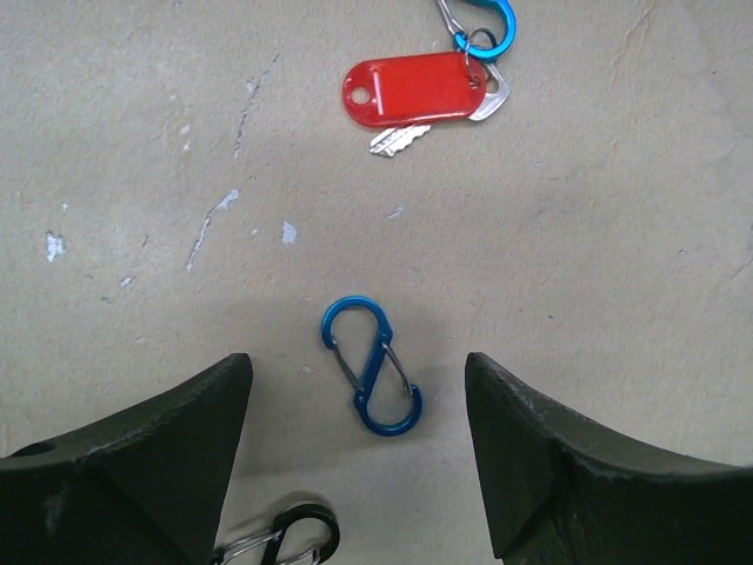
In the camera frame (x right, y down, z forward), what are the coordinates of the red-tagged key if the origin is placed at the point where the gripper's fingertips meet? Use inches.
(0.8, -3.6, 0.1)
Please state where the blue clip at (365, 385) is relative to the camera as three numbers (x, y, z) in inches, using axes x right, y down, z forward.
(-0.2, 1.3, 6.2)
